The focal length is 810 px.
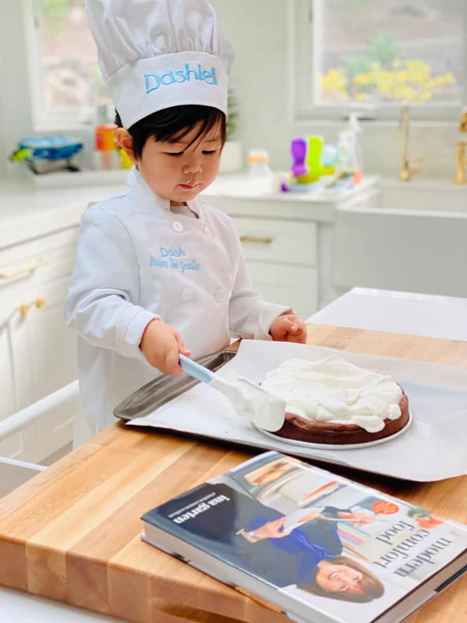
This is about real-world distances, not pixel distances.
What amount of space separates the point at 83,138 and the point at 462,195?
4.81ft

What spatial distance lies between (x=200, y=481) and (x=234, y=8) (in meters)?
2.70

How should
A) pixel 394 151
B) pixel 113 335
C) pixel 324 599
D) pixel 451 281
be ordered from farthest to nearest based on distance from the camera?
1. pixel 394 151
2. pixel 451 281
3. pixel 113 335
4. pixel 324 599

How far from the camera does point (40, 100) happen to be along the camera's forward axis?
3.30 m

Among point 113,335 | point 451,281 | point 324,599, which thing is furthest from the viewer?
point 451,281

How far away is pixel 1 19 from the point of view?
307 centimetres

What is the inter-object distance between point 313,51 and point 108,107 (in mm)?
837

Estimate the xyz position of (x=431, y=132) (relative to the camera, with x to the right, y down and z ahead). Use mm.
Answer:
(728, -657, 2980)

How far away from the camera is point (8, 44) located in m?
3.12

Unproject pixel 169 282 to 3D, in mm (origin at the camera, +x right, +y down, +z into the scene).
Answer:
(-93, -42, 1175)

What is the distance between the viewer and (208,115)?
3.67 feet

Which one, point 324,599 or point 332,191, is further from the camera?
point 332,191

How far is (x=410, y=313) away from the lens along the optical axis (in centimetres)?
148

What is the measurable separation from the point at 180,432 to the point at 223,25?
2616mm

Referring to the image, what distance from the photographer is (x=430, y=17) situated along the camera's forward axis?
9.76 feet

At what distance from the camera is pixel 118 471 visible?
2.82 ft

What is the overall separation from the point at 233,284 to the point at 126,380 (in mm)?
252

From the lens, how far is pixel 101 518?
2.53ft

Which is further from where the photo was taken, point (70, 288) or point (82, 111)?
point (82, 111)

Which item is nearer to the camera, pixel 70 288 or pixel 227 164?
pixel 70 288

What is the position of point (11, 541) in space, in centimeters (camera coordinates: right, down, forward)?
(-20, 21, 74)

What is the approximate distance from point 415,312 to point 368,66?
1.90 m

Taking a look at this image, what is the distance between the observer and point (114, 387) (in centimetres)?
121
